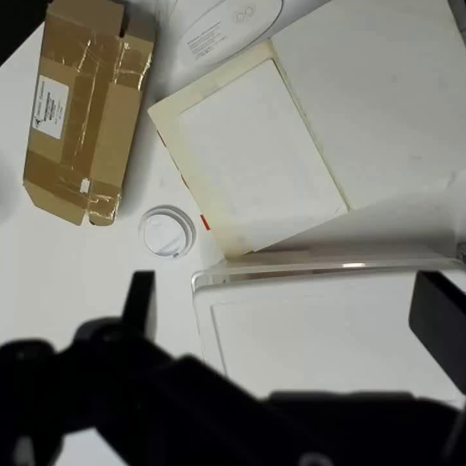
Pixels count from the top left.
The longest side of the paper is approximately 21 cm.
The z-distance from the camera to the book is 55 cm.
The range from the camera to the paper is 61 cm.
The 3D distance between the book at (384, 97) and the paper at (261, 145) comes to 15 cm.
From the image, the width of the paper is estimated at 15 cm.
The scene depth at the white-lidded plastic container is 59 cm.
